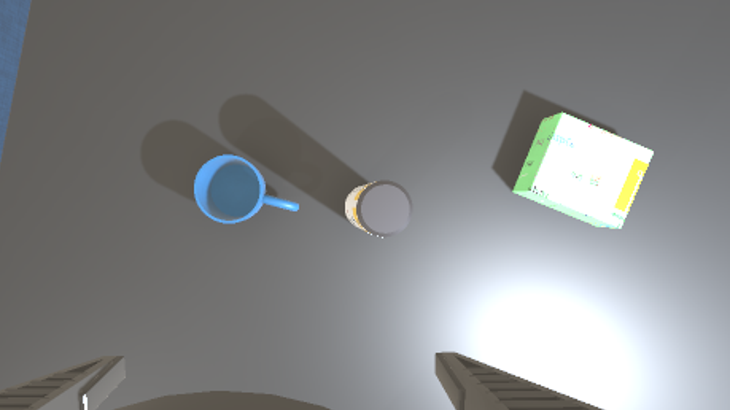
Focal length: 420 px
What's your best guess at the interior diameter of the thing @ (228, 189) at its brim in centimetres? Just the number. 6.8
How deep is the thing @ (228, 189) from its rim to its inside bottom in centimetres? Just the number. 5.6
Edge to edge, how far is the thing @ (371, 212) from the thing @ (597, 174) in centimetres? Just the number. 15.9
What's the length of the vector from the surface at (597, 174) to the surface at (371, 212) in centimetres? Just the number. 29.4
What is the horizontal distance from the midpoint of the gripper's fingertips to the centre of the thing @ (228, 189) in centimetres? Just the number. 9.7
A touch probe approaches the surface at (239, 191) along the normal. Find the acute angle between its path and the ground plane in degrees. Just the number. 90
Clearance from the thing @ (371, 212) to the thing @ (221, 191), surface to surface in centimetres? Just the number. 5.5
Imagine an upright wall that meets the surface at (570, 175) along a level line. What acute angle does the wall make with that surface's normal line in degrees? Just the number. 0
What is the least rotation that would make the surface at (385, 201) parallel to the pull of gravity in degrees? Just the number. 90
